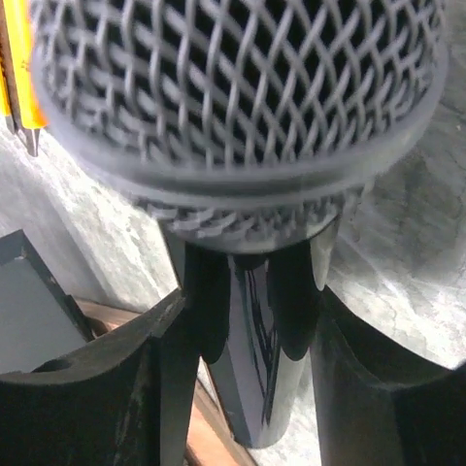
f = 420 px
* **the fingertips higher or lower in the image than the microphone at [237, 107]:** lower
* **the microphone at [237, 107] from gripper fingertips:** 9.5 cm
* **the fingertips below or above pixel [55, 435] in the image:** above
